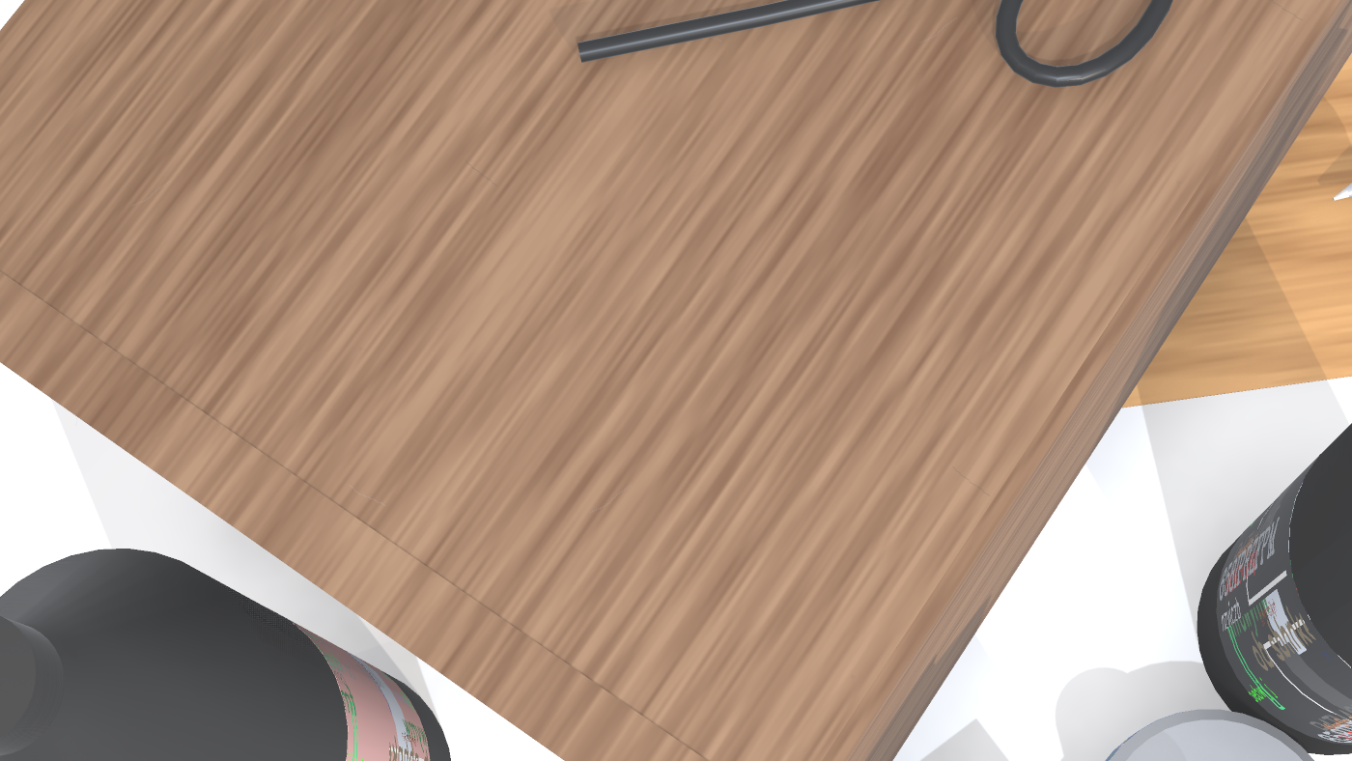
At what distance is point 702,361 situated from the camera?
0.43 m

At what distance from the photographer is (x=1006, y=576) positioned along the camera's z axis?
65.6 centimetres

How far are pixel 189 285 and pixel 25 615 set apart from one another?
0.286 ft

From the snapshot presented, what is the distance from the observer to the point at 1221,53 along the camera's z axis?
44.3 centimetres

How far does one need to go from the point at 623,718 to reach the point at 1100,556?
1.133ft

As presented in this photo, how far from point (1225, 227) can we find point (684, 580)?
27.2 cm

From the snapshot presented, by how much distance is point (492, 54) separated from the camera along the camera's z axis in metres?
0.46

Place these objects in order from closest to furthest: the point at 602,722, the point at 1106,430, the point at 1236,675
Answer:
1. the point at 602,722
2. the point at 1236,675
3. the point at 1106,430

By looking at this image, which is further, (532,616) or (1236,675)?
(1236,675)

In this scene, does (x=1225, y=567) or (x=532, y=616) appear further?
(x=1225, y=567)

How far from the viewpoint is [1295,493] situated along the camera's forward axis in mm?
565

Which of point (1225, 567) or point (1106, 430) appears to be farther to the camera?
point (1106, 430)

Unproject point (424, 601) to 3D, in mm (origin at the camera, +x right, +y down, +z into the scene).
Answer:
(-55, 48, 424)

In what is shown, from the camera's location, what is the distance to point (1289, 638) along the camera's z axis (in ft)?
1.90

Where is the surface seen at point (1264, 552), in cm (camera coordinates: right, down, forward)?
(18.0, 5.3, 59.1)

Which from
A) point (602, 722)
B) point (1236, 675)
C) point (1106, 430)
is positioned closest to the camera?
point (602, 722)

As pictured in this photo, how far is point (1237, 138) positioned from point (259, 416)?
0.23m

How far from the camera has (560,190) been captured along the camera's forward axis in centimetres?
44.8

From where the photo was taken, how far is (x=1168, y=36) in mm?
446

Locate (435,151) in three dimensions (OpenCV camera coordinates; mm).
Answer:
(-57, -54, 454)

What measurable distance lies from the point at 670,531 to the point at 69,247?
0.16 metres

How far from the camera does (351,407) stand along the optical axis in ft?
1.44

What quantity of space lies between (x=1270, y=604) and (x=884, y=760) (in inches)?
5.12
